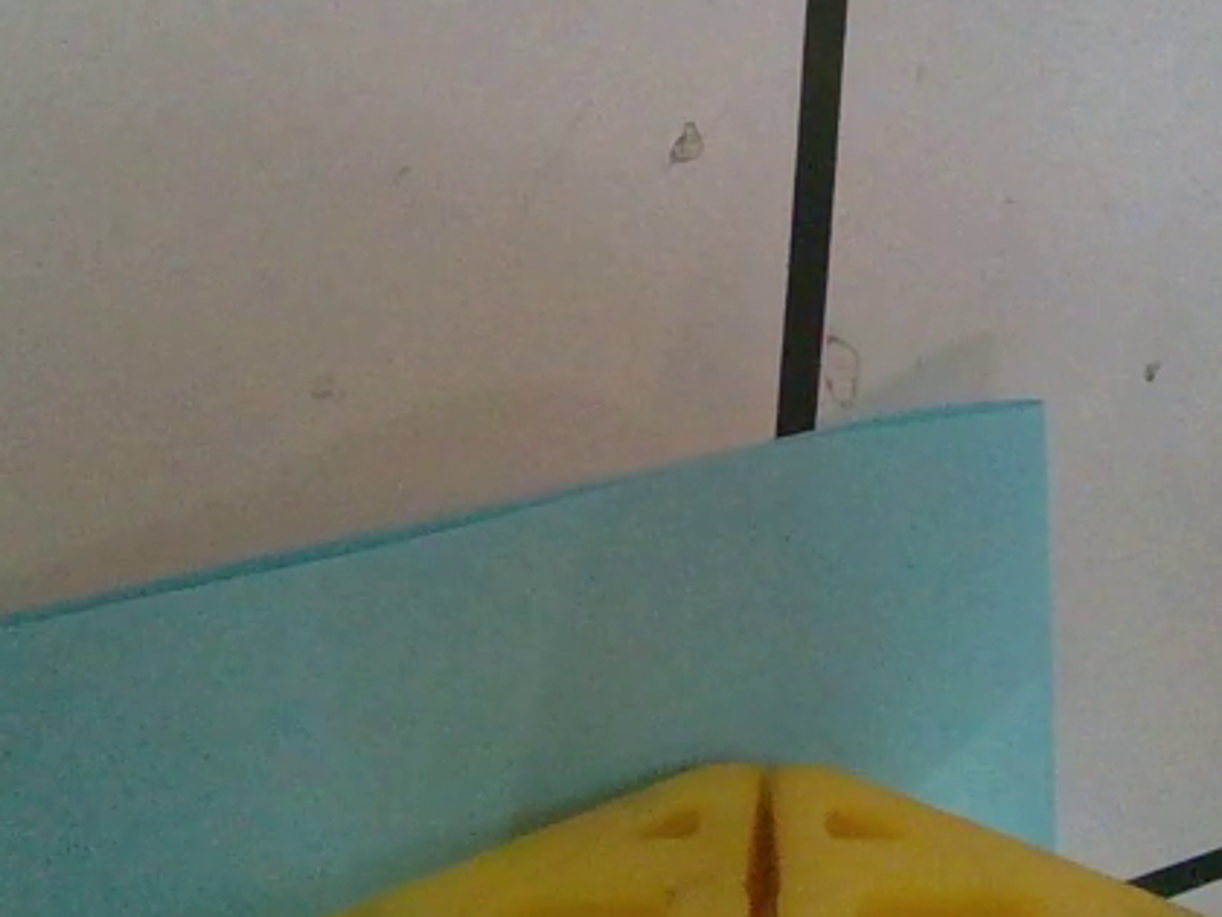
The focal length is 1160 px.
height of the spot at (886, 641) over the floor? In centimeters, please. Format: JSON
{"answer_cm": 0.0}
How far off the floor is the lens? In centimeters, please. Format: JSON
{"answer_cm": 7.4}
